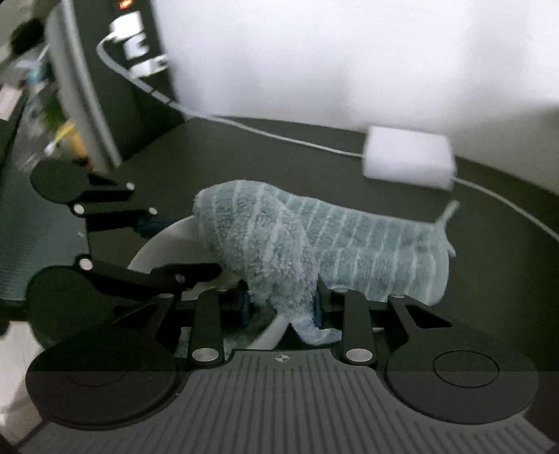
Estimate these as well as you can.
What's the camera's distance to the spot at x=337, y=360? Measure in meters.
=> 0.062 m
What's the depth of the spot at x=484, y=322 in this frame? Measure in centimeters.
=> 14.1 cm
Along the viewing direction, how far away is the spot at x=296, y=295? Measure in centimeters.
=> 10.6 cm
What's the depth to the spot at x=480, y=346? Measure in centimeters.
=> 5.4 cm
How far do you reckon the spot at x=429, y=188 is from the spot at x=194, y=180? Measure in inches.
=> 13.0 in
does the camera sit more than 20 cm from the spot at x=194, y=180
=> yes
